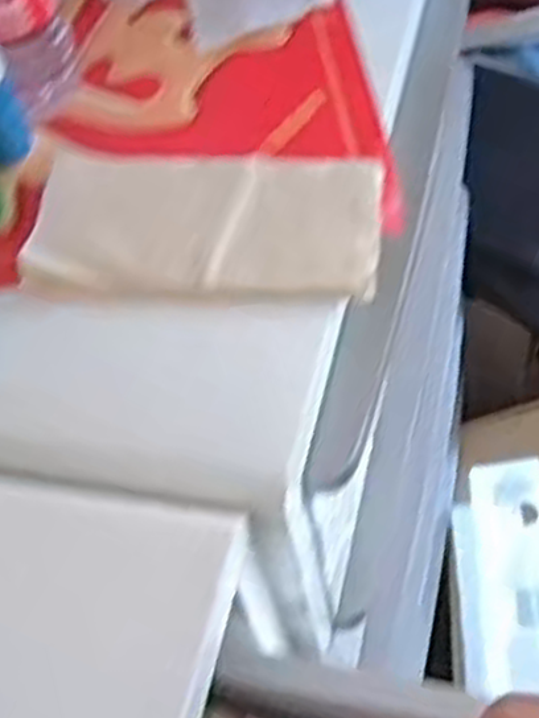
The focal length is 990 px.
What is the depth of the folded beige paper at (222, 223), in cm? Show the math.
Opposite edges: (36, 220), (381, 236)
Physical size ~ 18.2 cm
Size in the image = sqrt((381 - 36)**2 + (236 - 220)**2) = 345 px
Distance from the camera = focal length * physical size / size in the image = 990 * 18.2 / 345 = 52.2 cm
